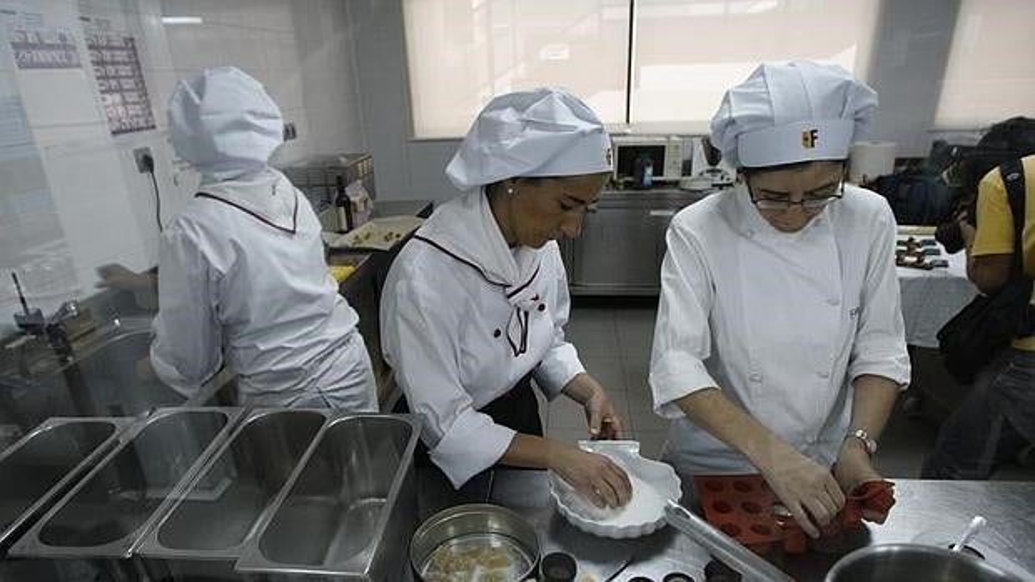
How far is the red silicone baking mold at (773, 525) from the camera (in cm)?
86.3
